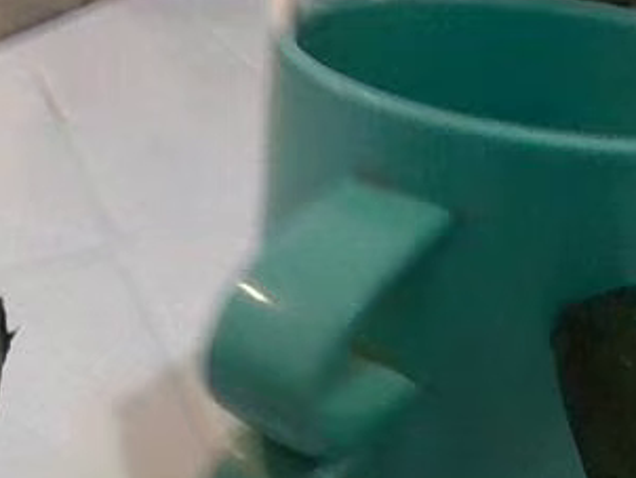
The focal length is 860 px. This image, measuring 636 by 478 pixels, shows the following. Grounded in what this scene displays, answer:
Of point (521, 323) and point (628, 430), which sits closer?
point (628, 430)

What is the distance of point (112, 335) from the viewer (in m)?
0.222

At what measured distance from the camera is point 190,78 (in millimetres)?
425

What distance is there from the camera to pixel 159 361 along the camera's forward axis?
21.5cm

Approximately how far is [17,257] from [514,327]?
0.184 metres

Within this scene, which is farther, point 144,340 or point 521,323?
point 144,340

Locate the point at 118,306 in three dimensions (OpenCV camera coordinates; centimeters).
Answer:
(-5.6, 1.9, 23.5)

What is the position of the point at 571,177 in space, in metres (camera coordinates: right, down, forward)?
(0.028, -0.007, 0.100)

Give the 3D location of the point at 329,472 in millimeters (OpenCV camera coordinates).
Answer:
(1, 29, 104)

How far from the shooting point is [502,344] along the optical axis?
0.364 feet

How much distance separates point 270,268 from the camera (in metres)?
0.098

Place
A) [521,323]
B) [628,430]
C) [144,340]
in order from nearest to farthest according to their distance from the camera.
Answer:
1. [628,430]
2. [521,323]
3. [144,340]

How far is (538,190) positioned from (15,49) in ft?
1.321

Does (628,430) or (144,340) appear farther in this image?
(144,340)

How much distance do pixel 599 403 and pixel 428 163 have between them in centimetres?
3.3

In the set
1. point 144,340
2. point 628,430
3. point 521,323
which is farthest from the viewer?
point 144,340

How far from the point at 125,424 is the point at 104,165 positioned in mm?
152

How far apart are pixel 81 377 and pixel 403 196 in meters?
0.126

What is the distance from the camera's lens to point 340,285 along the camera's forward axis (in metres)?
0.095

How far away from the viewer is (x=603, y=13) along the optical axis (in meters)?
0.171

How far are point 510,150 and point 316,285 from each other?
27 mm

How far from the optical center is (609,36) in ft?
0.557

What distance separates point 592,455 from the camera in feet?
0.315
